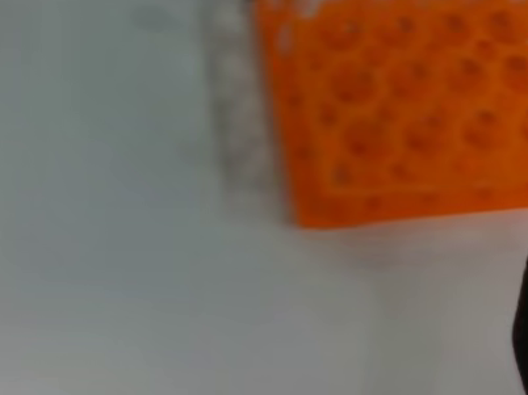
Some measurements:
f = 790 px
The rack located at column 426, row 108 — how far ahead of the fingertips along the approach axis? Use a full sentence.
Counting only the direction the gripper points, the rack located at column 426, row 108 is ahead of the jaw tips by 32.5 cm.
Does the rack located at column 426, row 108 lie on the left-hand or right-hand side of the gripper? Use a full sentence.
Aligning the TCP with the rack located at column 426, row 108 requires a shift to the right.
